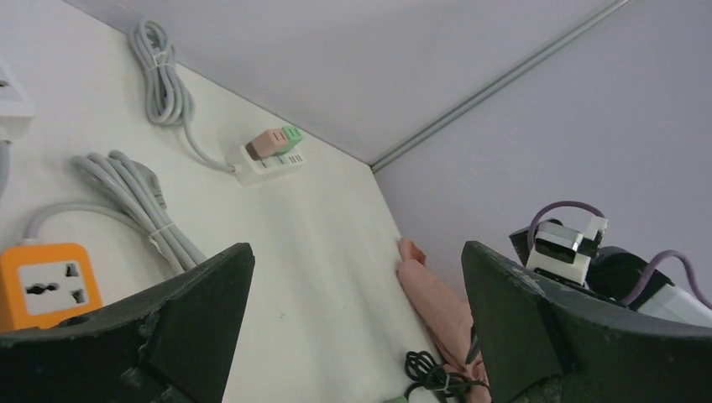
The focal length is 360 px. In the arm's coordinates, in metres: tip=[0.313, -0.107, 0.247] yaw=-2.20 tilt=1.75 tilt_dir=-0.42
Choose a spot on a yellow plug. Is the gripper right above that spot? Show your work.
Yellow plug: pixel (48, 281)
Where the gripper would land: below the picture
Error right in the picture: about -0.075 m
Error up in the picture: about 0.053 m
Picture right, in the arm's axes = (cos(yaw), sin(yaw)) = (cos(-2.20), sin(-2.20)) = (-0.589, -0.808)
Picture up, in the arm's axes = (-sin(yaw), cos(yaw)) = (0.808, -0.589)
Move = error right * picture right + error up * picture up = -0.075 * (-0.589, -0.808) + 0.053 * (0.808, -0.589) = (0.087, 0.029) m
Goal = tip + move = (0.313, -0.107) + (0.087, 0.029) = (0.400, -0.078) m
Distance to move = sqrt(0.087^2 + 0.029^2) = 0.092 m
Lined up (within 0.02 m)? 0.092 >= 0.02, so no
